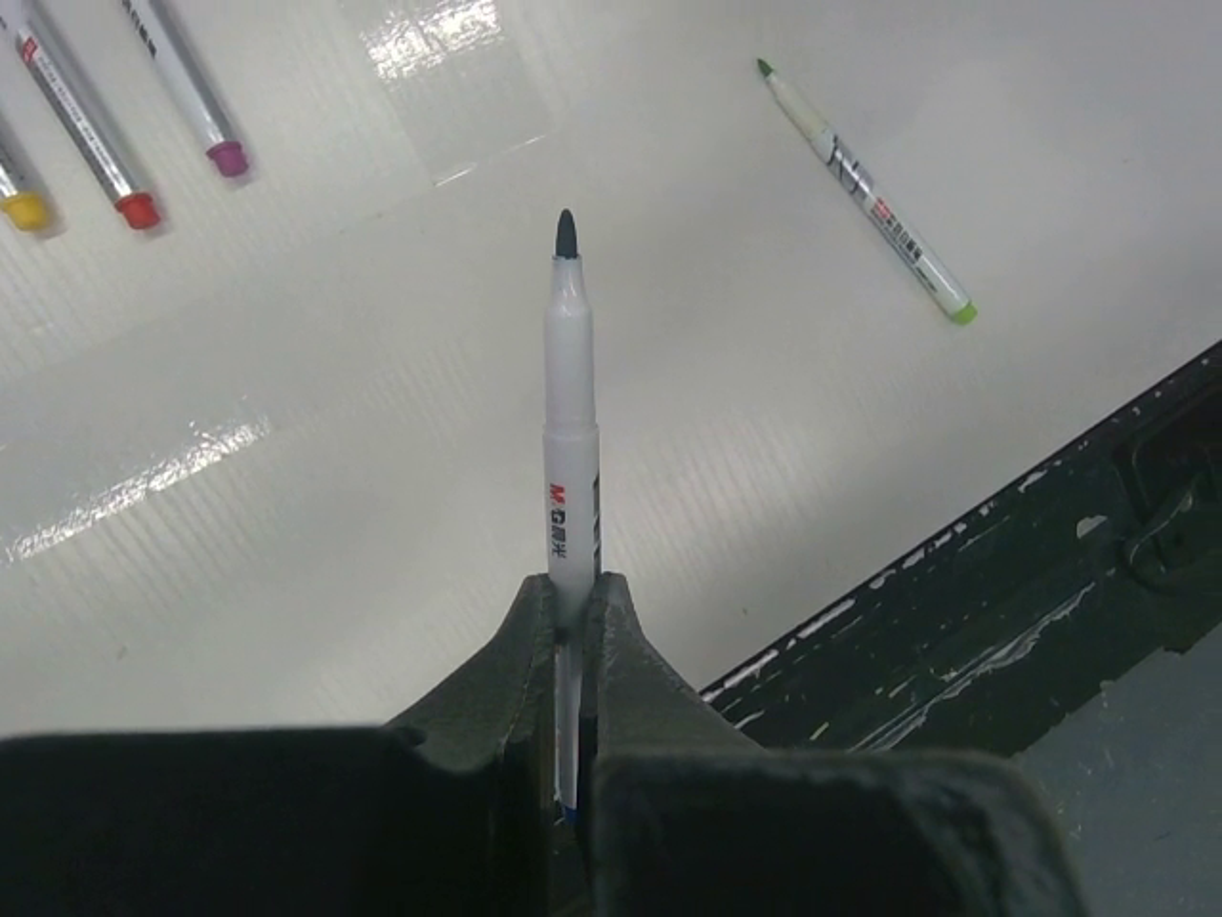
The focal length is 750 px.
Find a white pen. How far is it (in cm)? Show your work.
Pixel: (898, 230)
Edge pixels: (759, 61), (970, 320)
Apparent span = sqrt((970 - 759)^2 + (320 - 61)^2) = 334 px
True span: about 13.5 cm
Depth = focal length * true span / apparent span = 750 * 13.5 / 334 = 30.3 cm
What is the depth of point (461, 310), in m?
0.258
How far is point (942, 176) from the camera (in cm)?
30.7
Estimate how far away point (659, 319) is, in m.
0.278
